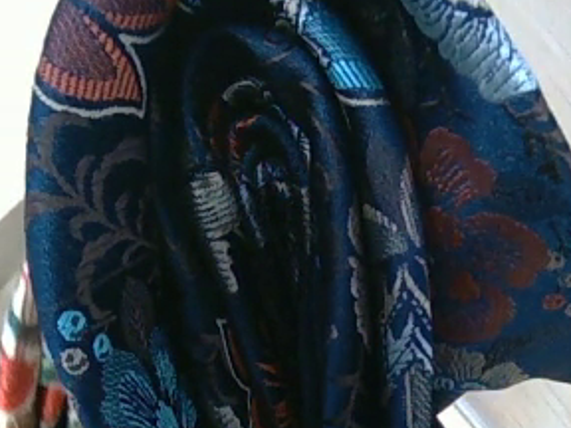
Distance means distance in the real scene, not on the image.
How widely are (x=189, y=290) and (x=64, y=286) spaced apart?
14 mm

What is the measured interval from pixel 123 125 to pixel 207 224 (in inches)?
0.57

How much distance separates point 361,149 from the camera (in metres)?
0.083

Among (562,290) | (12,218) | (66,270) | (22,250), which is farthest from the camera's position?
(22,250)

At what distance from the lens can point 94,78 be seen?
0.251 ft

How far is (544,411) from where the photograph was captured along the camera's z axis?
22.8 cm

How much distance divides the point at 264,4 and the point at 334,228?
0.025 metres

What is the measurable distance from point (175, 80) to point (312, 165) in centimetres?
1.7

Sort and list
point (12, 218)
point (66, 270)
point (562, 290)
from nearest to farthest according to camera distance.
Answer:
1. point (66, 270)
2. point (562, 290)
3. point (12, 218)

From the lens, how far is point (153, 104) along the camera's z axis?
0.082m

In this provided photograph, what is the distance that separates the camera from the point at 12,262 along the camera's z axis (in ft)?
0.785

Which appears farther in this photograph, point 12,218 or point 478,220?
point 12,218

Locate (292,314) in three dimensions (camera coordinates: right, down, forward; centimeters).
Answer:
(0.1, 1.2, 8.9)

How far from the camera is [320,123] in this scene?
0.085 metres

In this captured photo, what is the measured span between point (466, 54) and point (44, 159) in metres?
0.044

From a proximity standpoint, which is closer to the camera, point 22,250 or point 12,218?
point 12,218

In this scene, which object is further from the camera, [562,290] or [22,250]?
[22,250]

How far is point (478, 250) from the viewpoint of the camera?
93 millimetres

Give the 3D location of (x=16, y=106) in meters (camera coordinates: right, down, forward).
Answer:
(-0.083, -0.033, 0.254)

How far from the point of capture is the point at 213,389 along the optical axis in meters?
0.084

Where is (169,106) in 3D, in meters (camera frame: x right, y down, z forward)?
(-0.012, -0.011, 0.086)

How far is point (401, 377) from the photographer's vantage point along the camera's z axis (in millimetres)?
79
